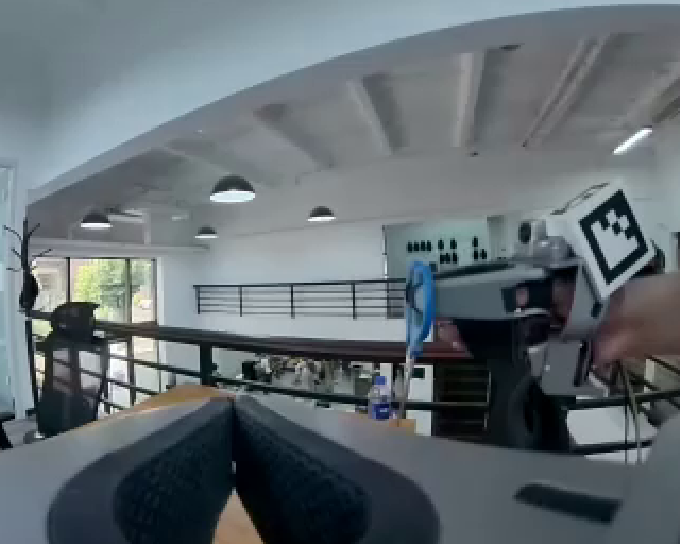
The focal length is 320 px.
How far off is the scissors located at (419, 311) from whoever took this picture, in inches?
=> Approximately 10 inches.
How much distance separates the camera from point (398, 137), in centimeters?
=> About 635 centimeters from the camera.
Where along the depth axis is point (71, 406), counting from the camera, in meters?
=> About 1.02 meters from the camera.
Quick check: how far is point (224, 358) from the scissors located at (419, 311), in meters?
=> It's about 7.84 meters.
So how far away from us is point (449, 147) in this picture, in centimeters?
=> Point (449, 147) sits about 709 centimeters away.
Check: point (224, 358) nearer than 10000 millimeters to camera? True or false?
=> True
